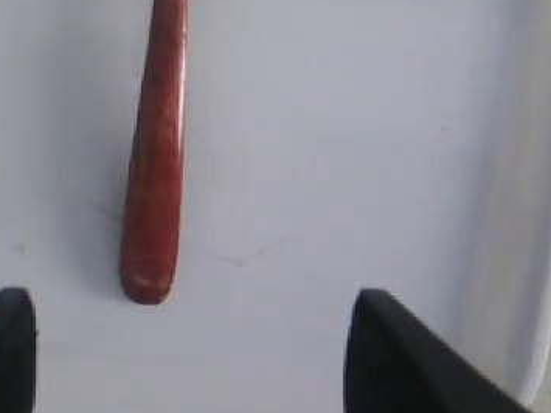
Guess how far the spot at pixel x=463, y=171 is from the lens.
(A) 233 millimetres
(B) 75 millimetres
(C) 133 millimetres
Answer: (A) 233 millimetres
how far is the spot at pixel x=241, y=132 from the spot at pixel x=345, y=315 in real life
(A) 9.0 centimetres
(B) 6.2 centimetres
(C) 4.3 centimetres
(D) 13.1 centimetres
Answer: (B) 6.2 centimetres
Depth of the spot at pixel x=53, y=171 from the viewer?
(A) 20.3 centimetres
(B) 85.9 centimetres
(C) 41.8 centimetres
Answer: (A) 20.3 centimetres
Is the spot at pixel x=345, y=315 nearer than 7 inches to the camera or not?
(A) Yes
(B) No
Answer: (B) No
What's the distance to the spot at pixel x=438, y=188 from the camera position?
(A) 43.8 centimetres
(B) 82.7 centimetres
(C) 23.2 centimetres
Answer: (C) 23.2 centimetres
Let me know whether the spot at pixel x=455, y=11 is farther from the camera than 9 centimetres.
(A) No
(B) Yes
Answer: (B) Yes
